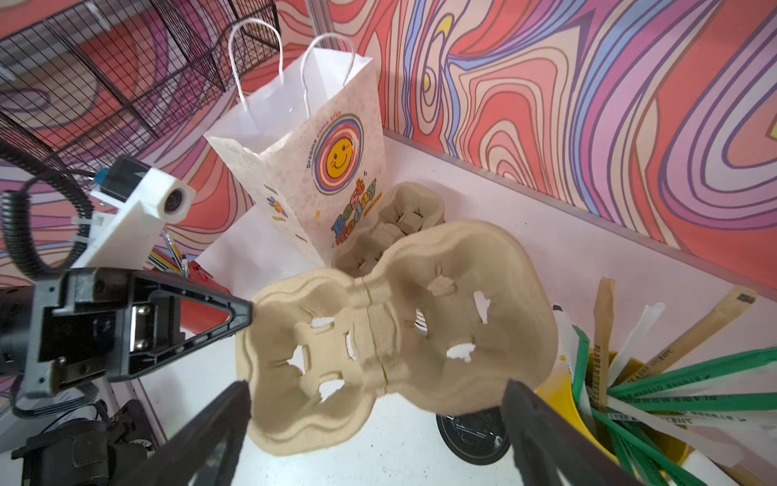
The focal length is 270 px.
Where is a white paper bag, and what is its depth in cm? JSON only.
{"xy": [306, 163], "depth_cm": 35.8}
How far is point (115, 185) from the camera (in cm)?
19.8
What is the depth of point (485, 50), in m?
0.464
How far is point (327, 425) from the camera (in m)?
0.173
